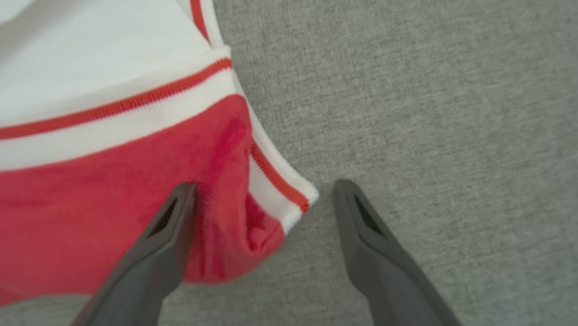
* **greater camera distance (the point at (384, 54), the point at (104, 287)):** the point at (384, 54)
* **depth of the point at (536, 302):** 3.9 inches
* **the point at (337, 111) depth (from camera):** 4.3 inches
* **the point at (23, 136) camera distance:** 4.0 inches
